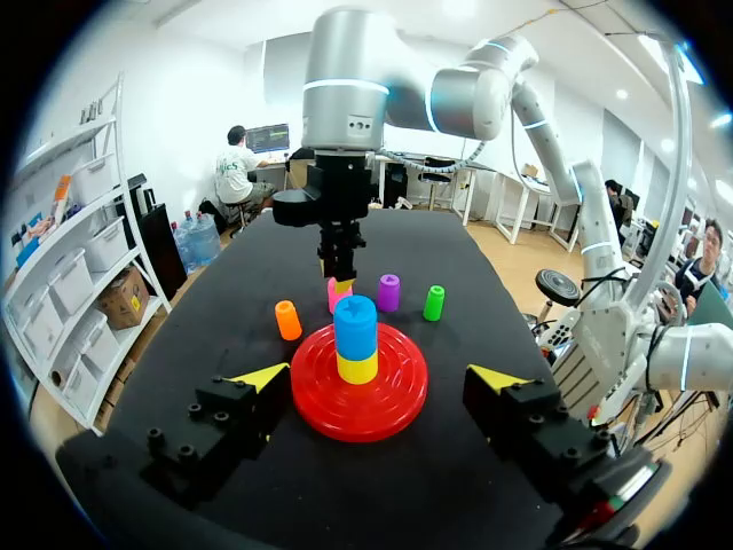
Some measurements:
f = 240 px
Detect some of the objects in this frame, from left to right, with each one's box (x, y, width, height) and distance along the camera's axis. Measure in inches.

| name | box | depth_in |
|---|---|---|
| computer monitor | [246, 124, 44, 30] | 95.6 |
| orange cylinder | [275, 300, 27, 40] | 12.5 |
| red round plate | [291, 323, 137, 119] | 9.0 |
| pink cylinder | [328, 277, 25, 37] | 14.1 |
| blue cylinder | [333, 294, 44, 67] | 8.3 |
| yellow cylinder | [337, 349, 41, 36] | 9.5 |
| purple cylinder | [377, 274, 23, 39] | 14.8 |
| green cylinder | [424, 285, 22, 37] | 14.2 |

